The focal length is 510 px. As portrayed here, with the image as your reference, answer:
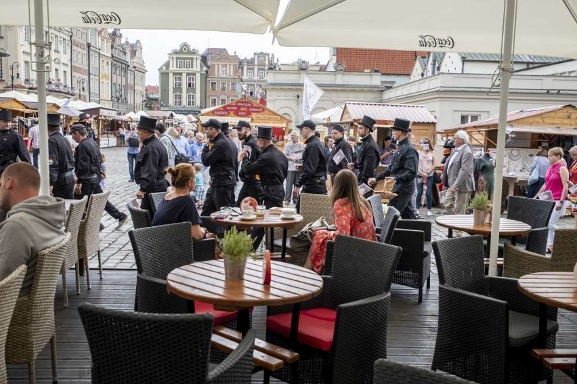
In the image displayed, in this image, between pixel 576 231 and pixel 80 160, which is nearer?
pixel 576 231

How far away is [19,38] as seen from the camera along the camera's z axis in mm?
48156

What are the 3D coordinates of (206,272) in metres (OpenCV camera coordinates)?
(-0.59, 0.58, 3.73)

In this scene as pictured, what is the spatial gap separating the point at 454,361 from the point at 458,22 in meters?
3.22

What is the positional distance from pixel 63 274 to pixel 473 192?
33.1 ft

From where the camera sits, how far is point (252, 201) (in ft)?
21.1

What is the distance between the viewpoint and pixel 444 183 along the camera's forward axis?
11211 mm

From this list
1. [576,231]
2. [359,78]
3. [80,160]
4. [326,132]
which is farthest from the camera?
[359,78]

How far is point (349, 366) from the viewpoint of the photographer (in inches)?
127

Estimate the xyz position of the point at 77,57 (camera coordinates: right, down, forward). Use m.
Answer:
(-27.11, -17.23, 66.12)

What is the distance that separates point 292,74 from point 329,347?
41.4 m

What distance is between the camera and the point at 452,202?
10289mm

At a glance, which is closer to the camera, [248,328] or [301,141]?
[248,328]

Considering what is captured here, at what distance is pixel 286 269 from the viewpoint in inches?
155

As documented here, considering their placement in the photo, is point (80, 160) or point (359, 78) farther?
point (359, 78)

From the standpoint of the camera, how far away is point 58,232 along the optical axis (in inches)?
146

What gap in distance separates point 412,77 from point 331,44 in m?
49.0

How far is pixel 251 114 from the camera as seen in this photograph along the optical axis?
2077 centimetres

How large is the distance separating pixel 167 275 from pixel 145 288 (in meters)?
0.19

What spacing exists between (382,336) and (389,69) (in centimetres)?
5170

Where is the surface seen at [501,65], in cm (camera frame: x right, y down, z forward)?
(189, -112, 457)

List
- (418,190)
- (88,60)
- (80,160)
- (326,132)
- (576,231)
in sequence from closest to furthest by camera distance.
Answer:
1. (576,231)
2. (80,160)
3. (418,190)
4. (326,132)
5. (88,60)

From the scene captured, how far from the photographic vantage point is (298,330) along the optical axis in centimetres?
356
